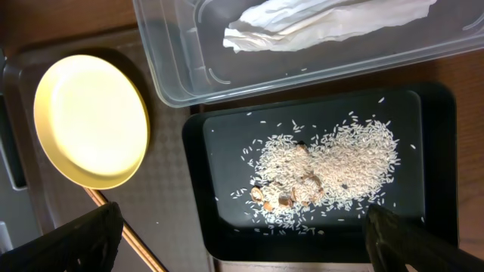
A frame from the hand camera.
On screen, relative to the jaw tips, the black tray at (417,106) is higher.
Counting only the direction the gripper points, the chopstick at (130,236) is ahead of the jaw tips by 205 millimeters.
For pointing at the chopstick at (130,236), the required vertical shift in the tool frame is down.
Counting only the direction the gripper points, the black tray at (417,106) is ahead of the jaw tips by 177 millimeters.
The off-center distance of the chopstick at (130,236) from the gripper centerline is 170 millimeters to the left.
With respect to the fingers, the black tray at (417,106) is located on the right.
